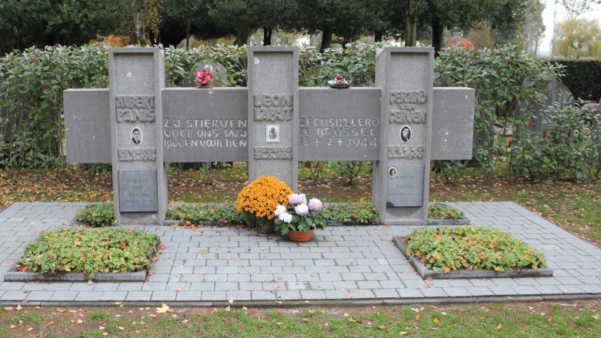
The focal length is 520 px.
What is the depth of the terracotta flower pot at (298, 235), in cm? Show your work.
Endpoints: (287, 235), (312, 235)
Actual span ≈ 30.2 cm
Apparent span = 312 − 287 = 25 px
Depth = focal length × actual span ÷ apparent span = 520 × 30.2 ÷ 25 = 628.2 cm
